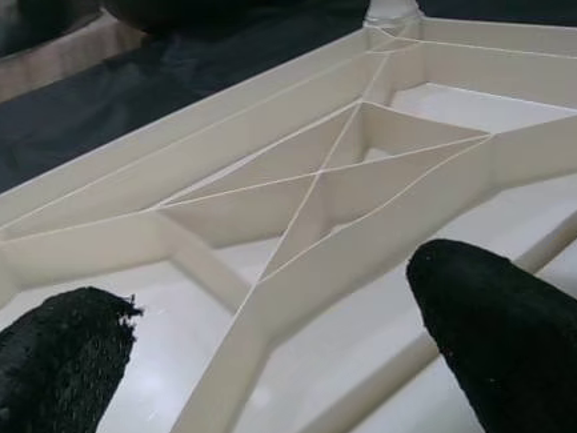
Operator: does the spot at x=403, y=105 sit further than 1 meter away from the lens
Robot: No
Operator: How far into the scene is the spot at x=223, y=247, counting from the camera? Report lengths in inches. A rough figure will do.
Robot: It's roughly 13 inches from the lens.
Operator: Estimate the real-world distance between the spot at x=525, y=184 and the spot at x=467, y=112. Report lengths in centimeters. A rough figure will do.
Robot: 11 centimeters
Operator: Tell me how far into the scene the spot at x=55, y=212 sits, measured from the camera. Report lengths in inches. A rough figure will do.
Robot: 14 inches, roughly.
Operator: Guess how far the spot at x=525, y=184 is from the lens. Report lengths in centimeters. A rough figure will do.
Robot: 31 centimeters.
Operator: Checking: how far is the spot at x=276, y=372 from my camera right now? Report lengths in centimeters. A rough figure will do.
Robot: Roughly 24 centimeters.
